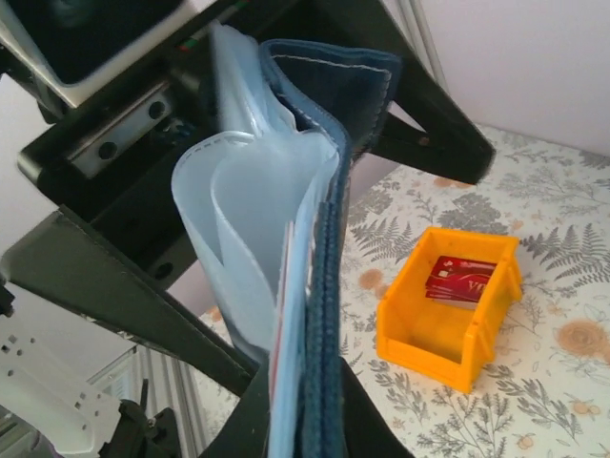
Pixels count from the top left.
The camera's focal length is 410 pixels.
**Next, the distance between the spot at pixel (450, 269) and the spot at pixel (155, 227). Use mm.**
About 469 mm.

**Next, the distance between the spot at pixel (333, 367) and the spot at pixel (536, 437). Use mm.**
About 431 mm.

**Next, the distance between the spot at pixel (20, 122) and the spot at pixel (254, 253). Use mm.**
About 660 mm.

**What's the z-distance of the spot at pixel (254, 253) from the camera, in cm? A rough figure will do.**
Depth: 9 cm.

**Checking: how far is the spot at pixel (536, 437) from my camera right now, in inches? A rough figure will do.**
About 15 in from the camera.

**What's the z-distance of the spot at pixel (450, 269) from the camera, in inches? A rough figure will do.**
I'd say 21 in.

